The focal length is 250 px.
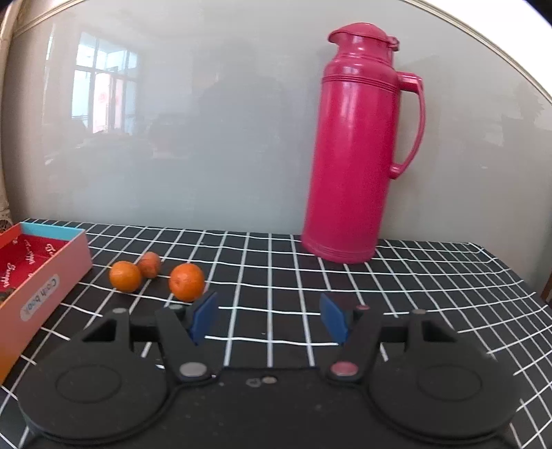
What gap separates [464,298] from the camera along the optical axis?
1.022 feet

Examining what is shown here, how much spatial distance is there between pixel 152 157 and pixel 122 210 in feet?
0.441

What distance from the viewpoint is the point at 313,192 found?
405mm

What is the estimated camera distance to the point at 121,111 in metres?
0.395

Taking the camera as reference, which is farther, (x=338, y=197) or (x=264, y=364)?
(x=338, y=197)

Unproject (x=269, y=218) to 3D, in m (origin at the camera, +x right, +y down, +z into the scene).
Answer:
(-0.002, -0.033, 0.490)

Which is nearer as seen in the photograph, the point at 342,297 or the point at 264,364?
the point at 264,364

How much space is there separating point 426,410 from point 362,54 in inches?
16.00

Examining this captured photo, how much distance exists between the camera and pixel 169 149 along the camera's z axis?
0.433m

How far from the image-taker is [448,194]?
479 millimetres

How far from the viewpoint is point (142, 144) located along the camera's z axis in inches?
16.75

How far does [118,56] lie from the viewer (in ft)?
1.139

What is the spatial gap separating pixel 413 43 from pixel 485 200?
1.380 feet

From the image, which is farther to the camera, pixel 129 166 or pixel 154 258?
pixel 129 166

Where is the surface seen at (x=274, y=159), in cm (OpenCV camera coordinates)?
(0.6, -13.6, 44.9)

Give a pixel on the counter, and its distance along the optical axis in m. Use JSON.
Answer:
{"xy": [380, 287], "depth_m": 0.338}

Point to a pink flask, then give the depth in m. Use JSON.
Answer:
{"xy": [359, 145], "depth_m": 0.334}

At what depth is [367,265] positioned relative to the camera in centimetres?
39.2

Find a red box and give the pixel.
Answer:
[45, 287]

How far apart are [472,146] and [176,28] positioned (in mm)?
677
